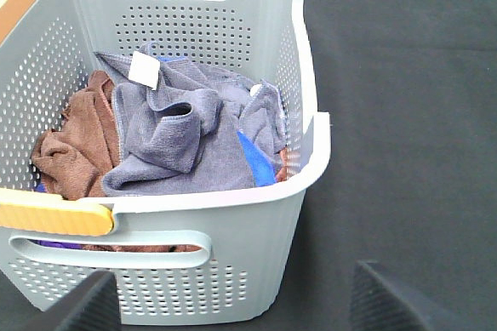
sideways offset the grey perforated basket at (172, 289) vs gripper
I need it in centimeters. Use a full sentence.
The off-center distance of the grey perforated basket at (172, 289) from the gripper centerline is 4.0 centimeters left.
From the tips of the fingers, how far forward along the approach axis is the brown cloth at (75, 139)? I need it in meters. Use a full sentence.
The approach depth from the fingertips to the brown cloth at (75, 139) is about 0.316 meters.
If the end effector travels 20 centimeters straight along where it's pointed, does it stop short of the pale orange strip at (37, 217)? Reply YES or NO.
NO
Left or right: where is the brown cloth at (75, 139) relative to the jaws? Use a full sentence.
Aligning the TCP with the brown cloth at (75, 139) requires a shift to the left.
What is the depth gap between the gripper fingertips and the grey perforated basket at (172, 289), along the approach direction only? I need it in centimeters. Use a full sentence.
Moving straight along its axis, the tool tip reaches the level of the grey perforated basket at (172, 289) after 15.9 centimeters.
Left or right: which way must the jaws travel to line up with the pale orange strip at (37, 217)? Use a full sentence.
Relative to my fingers, the pale orange strip at (37, 217) is on my left.
